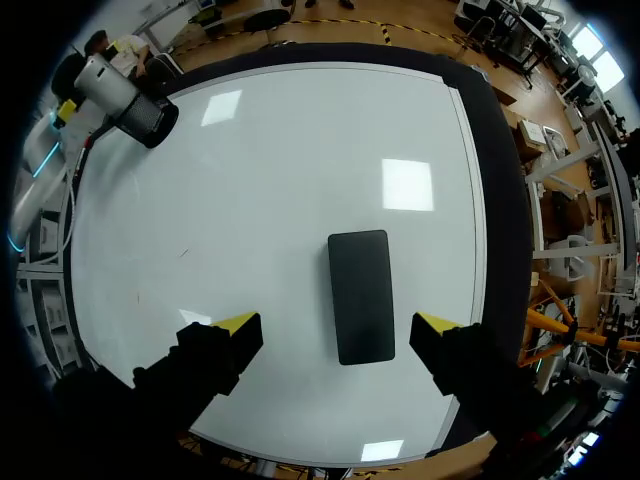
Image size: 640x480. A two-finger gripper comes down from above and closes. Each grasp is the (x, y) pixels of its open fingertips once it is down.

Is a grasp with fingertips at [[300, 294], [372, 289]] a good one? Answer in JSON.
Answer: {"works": false, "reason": "finger_hits_object"}

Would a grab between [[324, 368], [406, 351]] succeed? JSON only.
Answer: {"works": false, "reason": "slips"}

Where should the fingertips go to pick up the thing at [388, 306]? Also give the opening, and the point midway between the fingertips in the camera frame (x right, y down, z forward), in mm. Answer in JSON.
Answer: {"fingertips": [[321, 299], [396, 290]], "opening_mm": 68, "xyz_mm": [25, 48, 181]}

